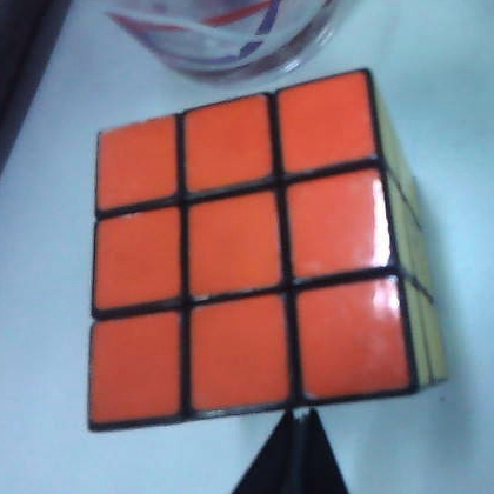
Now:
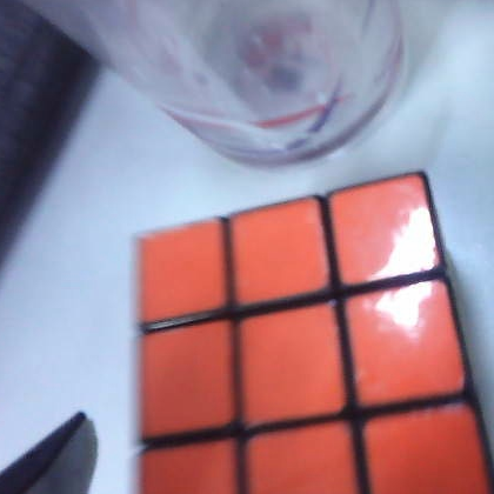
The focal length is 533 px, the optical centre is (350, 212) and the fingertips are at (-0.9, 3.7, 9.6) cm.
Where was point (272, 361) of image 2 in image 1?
[217, 243]
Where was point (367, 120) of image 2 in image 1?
[318, 25]
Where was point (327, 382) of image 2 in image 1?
[267, 261]
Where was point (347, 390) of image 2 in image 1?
[284, 268]
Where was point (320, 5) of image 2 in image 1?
out of view
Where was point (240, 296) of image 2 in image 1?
[190, 186]
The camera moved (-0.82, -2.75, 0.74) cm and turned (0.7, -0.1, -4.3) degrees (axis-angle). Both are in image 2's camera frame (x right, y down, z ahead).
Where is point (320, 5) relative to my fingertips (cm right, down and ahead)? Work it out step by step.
Match in image 1: out of view, so can't triangulate
Depth by eye: about 11.3 cm
Right of the camera = (x - centre x) * depth / focal length = (320 - 350) * 11.3 / 533 = -0.6 cm
Down from the camera = (y - centre y) * depth / focal length = (5 - 212) * 11.3 / 533 = -4.4 cm
Offset = (right, down, depth) - fingertips = (-0.6, -4.4, 11.3) - (-0.9, 3.7, 9.6) = (0.3, -8.1, 1.7) cm
Would the fingertips close on that exact spot? no
